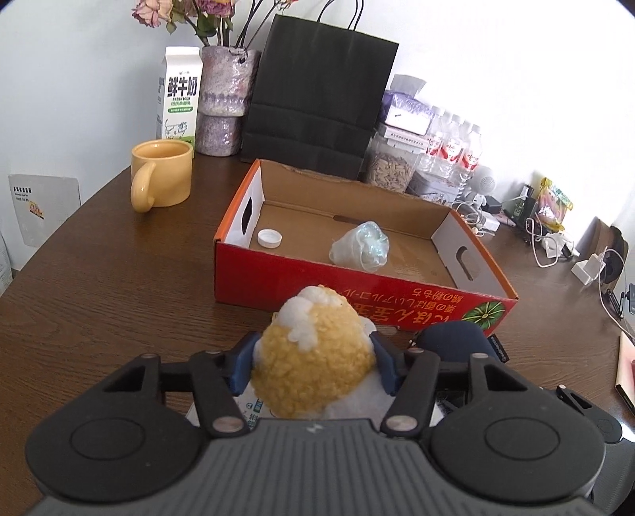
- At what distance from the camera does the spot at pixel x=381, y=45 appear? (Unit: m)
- 0.45m
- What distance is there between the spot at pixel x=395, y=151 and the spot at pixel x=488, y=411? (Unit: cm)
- 60cm
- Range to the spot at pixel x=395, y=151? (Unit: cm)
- 58cm
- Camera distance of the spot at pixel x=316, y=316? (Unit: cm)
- 12cm
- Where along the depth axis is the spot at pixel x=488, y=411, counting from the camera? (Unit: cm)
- 6cm
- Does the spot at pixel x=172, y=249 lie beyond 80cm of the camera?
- no
